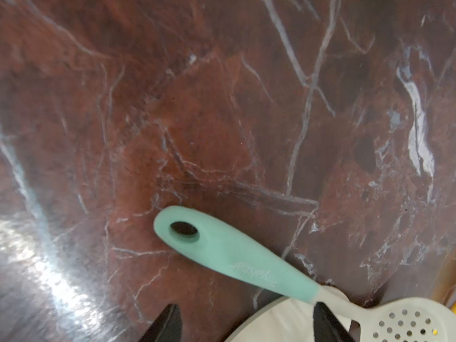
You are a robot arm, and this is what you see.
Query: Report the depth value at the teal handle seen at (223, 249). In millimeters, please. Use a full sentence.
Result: Seen from the camera, the teal handle seen at (223, 249) lies at a depth of 107 millimeters.
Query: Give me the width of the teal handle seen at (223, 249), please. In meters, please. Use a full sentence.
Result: The real width of the teal handle seen at (223, 249) is roughly 0.022 meters.
